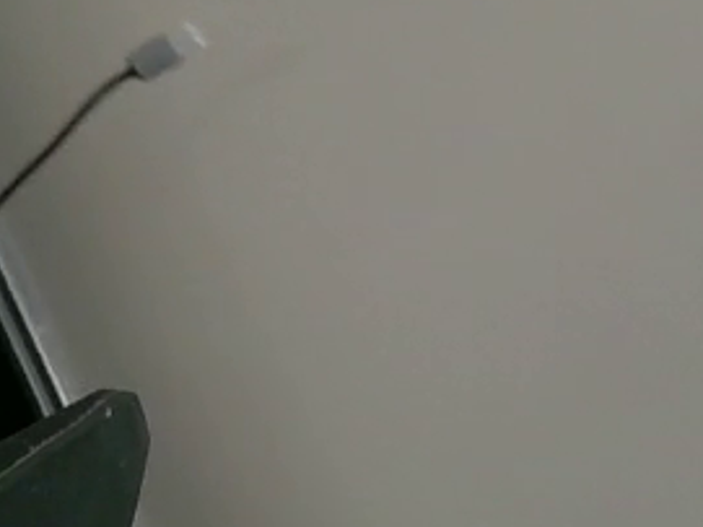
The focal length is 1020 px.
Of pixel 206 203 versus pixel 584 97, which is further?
pixel 206 203

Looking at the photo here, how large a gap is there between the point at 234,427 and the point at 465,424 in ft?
0.578

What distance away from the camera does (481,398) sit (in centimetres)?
69.0

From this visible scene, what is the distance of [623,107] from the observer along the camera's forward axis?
615mm

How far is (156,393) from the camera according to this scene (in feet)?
2.565

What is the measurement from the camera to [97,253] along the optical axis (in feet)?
2.557

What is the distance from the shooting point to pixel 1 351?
2.629 feet

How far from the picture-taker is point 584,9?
61.2 cm

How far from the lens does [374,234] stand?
2.285 ft

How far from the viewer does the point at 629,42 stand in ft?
1.987

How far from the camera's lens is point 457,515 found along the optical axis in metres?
0.713

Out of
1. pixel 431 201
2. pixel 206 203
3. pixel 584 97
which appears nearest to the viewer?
pixel 584 97

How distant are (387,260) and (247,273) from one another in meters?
0.107

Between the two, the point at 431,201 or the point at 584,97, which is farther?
the point at 431,201

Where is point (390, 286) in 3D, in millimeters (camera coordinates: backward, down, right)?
(-699, 16, 28)

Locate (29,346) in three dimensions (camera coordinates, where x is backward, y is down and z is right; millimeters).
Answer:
(-792, 62, -240)

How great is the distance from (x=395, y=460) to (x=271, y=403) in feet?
0.329

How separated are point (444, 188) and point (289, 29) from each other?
15.0cm

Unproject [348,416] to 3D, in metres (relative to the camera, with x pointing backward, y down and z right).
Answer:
(-0.729, 0.108, -0.001)

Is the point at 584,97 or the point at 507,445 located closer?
the point at 584,97

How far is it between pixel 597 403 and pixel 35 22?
483 millimetres

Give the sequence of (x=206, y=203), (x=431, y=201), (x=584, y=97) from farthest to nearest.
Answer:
1. (x=206, y=203)
2. (x=431, y=201)
3. (x=584, y=97)

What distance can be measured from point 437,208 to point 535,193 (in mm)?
68
